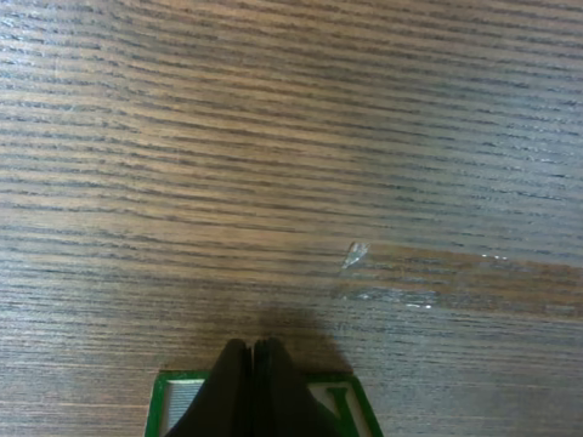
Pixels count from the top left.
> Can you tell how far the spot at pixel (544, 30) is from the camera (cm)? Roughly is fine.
The spot at pixel (544, 30) sits about 9 cm away.
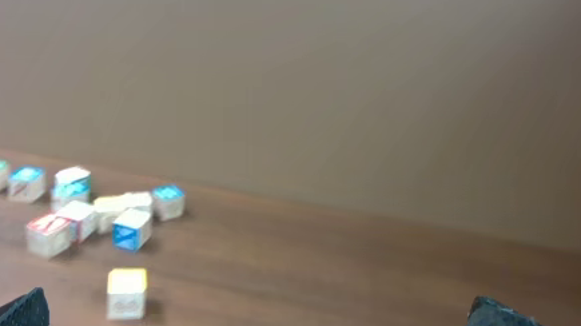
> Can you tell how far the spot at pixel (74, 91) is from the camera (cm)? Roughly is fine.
The spot at pixel (74, 91) sits about 61 cm away.
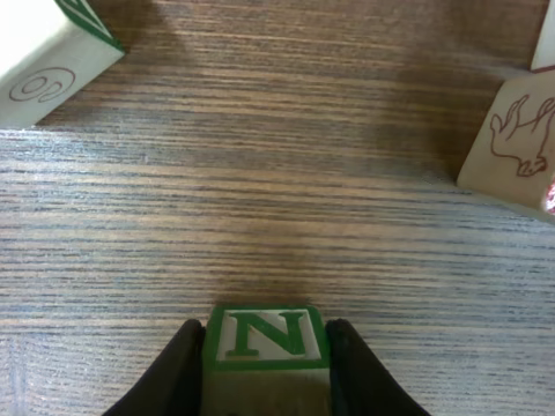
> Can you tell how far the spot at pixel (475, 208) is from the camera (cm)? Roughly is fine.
The spot at pixel (475, 208) sits about 10 cm away.
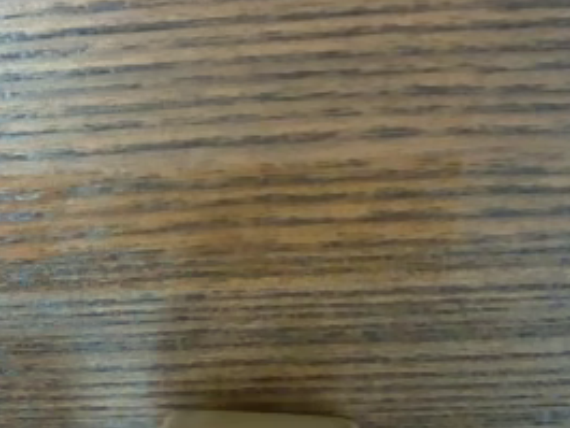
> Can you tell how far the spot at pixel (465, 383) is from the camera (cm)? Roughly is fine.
The spot at pixel (465, 383) sits about 10 cm away.
